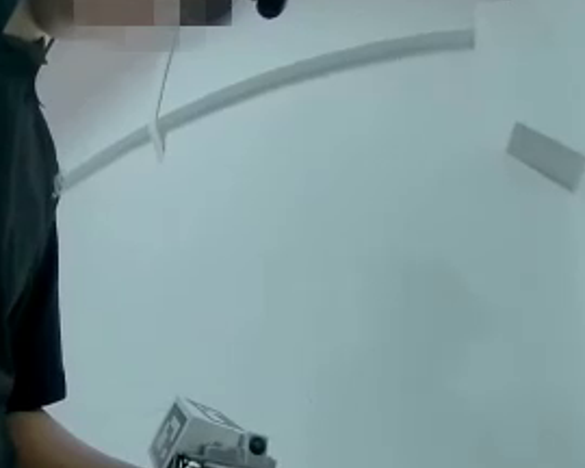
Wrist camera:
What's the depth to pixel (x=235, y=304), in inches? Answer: 41.5 in from the camera.
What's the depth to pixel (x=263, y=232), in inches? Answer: 43.5 in from the camera.
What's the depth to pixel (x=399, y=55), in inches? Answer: 47.7 in from the camera.
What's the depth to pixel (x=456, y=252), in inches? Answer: 32.7 in from the camera.
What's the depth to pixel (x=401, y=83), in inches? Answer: 45.0 in from the camera.
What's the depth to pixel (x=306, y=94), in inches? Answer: 50.3 in from the camera.
